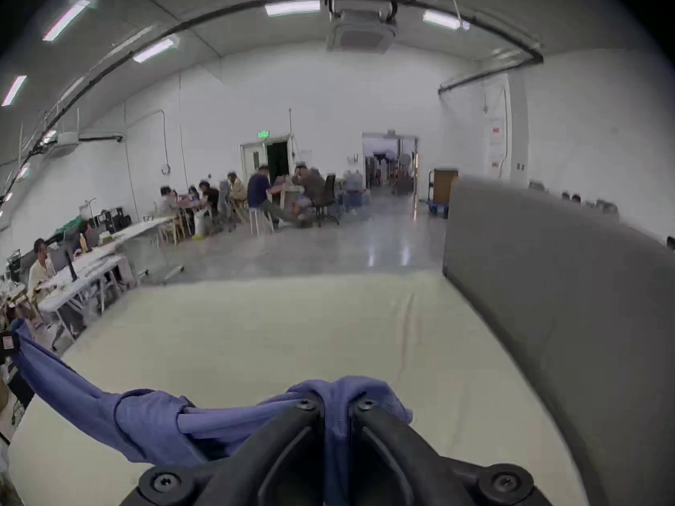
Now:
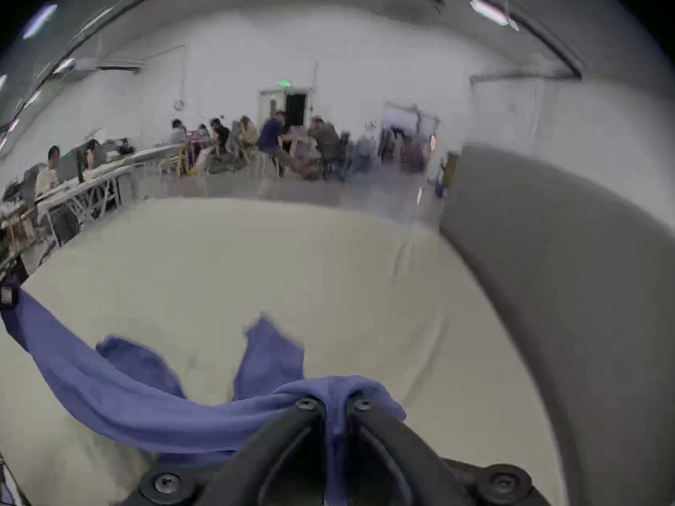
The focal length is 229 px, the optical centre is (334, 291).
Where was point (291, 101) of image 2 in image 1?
[271, 151]
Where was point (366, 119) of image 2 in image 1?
[348, 154]
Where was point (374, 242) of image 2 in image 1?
[378, 316]
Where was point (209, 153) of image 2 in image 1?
[203, 215]
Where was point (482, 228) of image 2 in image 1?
[489, 276]
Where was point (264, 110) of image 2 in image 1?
[249, 164]
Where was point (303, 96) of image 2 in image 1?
[283, 144]
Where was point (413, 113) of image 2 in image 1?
[391, 138]
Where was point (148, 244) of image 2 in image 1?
[151, 353]
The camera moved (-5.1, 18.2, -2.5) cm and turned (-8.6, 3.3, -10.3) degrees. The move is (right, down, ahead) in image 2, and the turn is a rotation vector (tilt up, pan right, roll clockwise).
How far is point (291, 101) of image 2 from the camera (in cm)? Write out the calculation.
In image 1: (271, 151)
Lens distortion: too large to triangulate
Estimated depth ≈ 477.3 cm
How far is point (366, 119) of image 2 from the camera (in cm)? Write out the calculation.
In image 1: (348, 154)
Lens distortion: too large to triangulate
Estimated depth ≈ 511.9 cm
